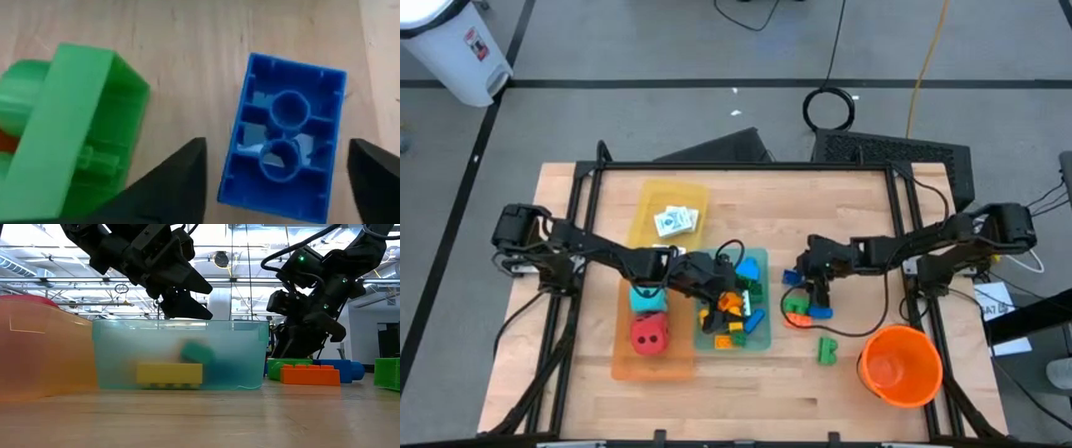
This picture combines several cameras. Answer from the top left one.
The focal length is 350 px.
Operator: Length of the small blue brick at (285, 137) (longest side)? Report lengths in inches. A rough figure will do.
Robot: 2 inches
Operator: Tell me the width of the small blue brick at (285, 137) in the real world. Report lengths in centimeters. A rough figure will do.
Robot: 3 centimeters
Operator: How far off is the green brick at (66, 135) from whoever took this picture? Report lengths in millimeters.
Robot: 93 millimeters
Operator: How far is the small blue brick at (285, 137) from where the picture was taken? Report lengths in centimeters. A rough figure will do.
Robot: 10 centimeters
